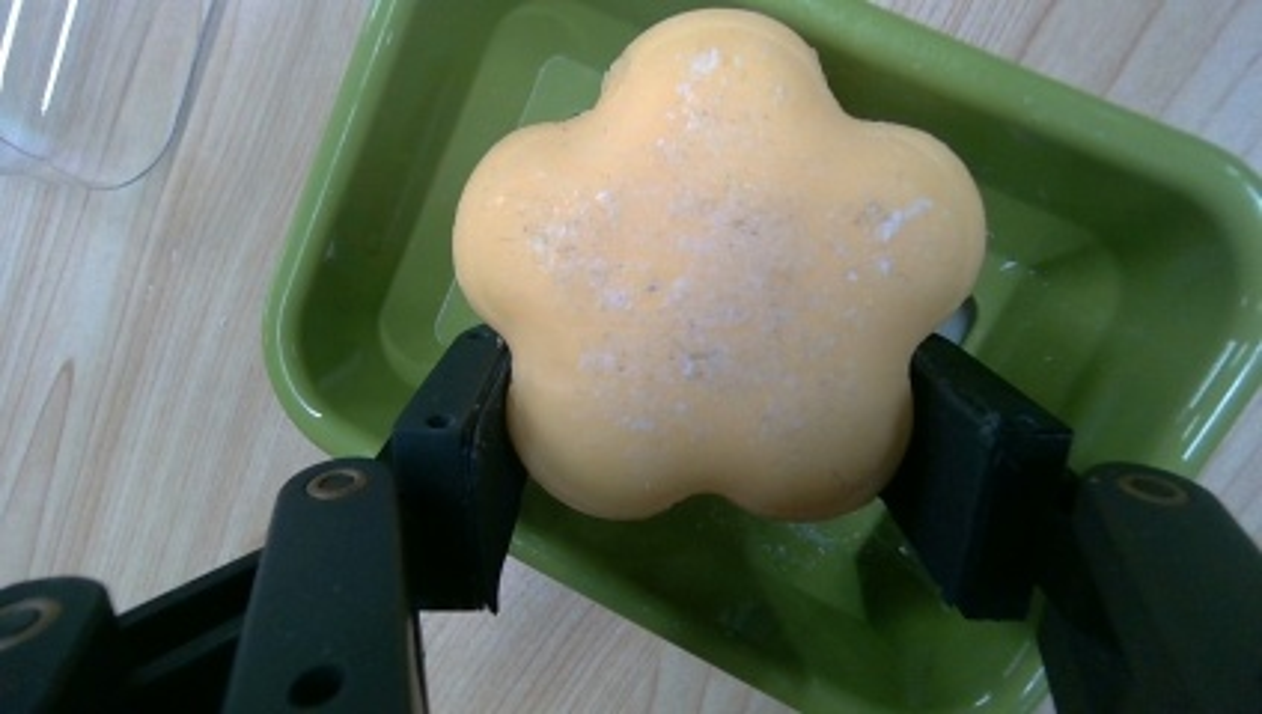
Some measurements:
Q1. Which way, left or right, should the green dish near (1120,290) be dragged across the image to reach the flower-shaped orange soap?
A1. Left

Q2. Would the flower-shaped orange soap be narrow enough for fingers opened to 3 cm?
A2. Nope

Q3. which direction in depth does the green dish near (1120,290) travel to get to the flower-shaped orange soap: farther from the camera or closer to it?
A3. Closer

